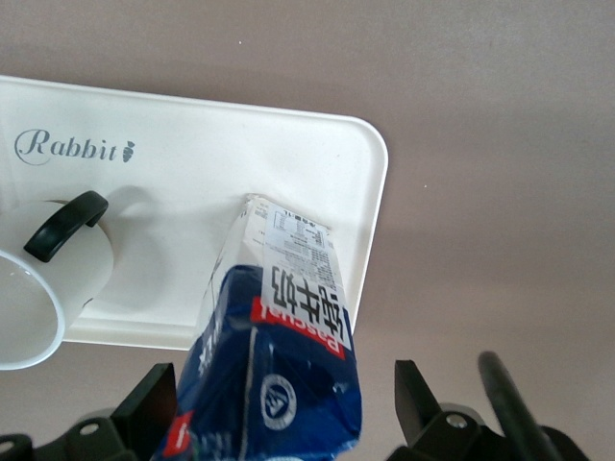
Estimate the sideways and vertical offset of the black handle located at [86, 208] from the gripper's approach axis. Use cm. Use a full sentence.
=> In the gripper's frame, pointing the fingers straight at the black handle located at [86, 208] calls for a shift of 13.4 cm to the left and 6.5 cm up.
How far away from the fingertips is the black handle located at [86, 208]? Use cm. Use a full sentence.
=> The gap from the gripper tips to the black handle located at [86, 208] is around 17.3 cm.
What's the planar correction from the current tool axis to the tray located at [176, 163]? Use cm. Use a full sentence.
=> Aligning the claw with the tray located at [176, 163] in gripper coordinates takes 8.9 cm to the left and 9.7 cm up.
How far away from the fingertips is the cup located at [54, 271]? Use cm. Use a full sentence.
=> The gap from the gripper tips to the cup located at [54, 271] is around 16.2 cm.
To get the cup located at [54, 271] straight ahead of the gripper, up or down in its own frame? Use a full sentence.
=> For pointing at the cup located at [54, 271], the required vertical shift in the gripper frame is up.
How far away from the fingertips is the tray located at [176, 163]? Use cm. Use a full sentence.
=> The gap from the gripper tips to the tray located at [176, 163] is around 18.5 cm.
